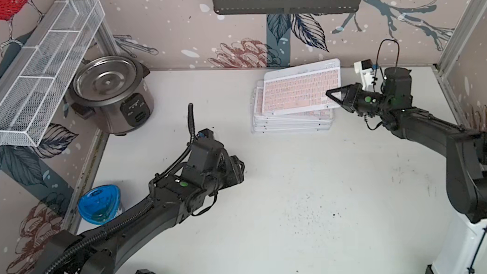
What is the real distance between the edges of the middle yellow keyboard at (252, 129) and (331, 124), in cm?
24.8
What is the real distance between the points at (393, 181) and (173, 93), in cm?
75.0
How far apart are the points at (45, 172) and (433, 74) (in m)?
1.258
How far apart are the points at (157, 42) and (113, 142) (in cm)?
37.1
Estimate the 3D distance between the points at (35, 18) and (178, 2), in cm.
39.4
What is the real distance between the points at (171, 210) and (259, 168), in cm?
43.2
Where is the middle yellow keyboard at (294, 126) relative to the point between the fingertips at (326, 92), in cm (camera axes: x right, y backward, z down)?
-8.0, -11.3, 10.5
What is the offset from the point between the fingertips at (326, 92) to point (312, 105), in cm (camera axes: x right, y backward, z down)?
-3.6, -1.8, 3.7
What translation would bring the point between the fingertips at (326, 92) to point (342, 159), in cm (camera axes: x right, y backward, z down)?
5.7, -5.6, 19.9
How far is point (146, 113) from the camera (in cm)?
102.2
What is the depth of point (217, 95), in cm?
114.0
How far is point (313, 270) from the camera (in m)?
0.810
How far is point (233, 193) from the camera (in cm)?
92.5
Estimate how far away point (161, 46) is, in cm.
120.5
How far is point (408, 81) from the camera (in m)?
0.772
